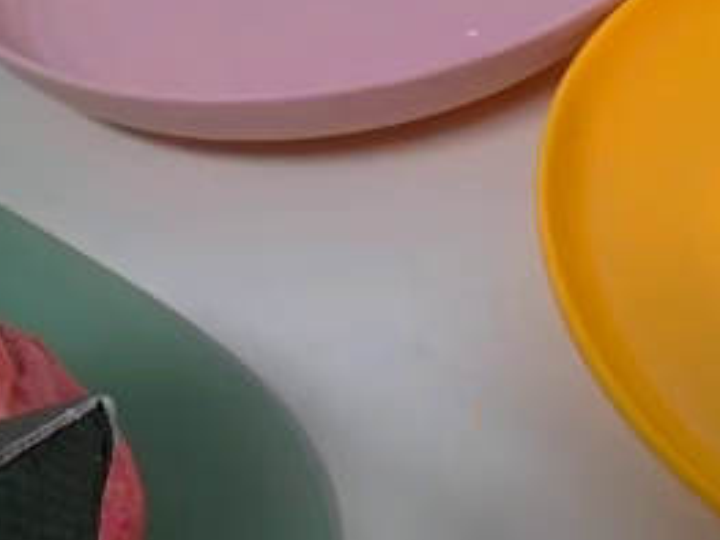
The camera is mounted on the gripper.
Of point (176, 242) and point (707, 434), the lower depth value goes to point (707, 434).
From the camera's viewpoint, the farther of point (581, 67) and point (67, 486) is point (581, 67).
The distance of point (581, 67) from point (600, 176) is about 26 mm.
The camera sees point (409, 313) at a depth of 209 mm.
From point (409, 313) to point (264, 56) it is 92 mm.
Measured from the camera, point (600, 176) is 217 mm away.
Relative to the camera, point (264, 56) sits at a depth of 270 mm.
